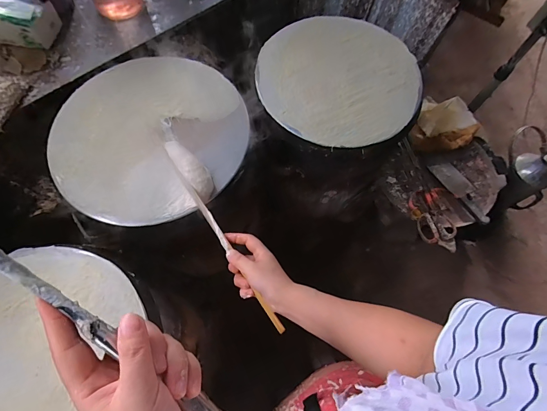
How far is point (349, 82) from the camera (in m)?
0.67
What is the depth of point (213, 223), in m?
0.49
